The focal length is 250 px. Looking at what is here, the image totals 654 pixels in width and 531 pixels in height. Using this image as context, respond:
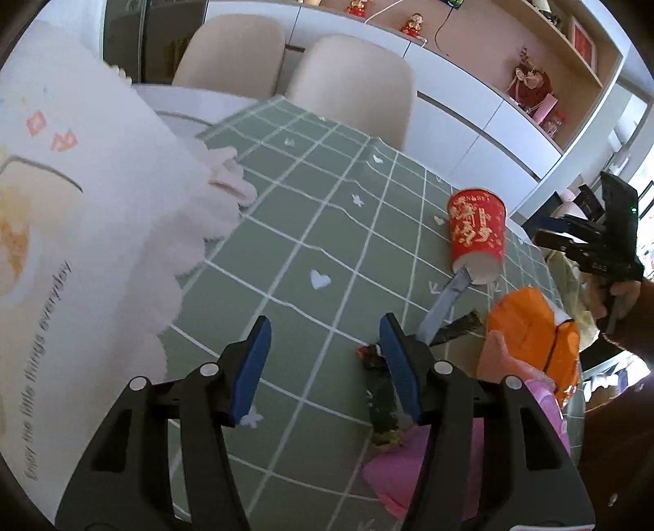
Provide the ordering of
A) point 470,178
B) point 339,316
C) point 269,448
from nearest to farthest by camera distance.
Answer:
point 269,448, point 339,316, point 470,178

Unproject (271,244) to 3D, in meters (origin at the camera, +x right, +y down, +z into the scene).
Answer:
(-0.038, -0.012, 0.177)

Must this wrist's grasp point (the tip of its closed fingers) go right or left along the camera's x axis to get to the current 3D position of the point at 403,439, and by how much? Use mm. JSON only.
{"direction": "right", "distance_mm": 48}

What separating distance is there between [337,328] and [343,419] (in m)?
0.059

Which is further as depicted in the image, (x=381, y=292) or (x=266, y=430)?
(x=381, y=292)

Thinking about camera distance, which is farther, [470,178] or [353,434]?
[470,178]

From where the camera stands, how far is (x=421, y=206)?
267 mm

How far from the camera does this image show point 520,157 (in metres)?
0.787

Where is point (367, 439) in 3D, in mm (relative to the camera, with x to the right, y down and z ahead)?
(26, 107, 121)

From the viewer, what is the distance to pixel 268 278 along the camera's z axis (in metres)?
0.162

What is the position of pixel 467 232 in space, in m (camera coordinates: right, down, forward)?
(0.130, -0.025, 0.202)

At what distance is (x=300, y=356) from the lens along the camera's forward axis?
14.0 centimetres

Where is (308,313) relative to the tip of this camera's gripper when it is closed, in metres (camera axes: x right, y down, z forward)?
(-0.010, -0.001, 0.027)

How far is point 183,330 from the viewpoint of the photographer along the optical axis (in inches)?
4.95

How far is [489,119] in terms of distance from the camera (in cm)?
72.4

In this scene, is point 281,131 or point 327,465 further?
point 281,131

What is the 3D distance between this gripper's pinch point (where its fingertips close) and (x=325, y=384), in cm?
3.8

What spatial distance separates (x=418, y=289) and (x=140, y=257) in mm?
205

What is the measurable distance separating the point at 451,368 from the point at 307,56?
0.763 meters

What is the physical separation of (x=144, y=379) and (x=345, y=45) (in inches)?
32.49

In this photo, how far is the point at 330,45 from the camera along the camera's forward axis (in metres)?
0.517

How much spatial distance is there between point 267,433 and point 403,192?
266 mm

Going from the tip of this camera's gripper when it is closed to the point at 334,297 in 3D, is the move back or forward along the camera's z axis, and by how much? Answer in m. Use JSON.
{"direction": "forward", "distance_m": 0.039}

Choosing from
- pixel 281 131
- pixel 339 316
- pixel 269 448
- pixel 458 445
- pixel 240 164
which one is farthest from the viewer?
pixel 281 131

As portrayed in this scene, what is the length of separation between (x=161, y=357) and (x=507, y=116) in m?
1.188

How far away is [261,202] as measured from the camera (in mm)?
197

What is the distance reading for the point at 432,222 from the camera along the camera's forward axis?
0.842 feet
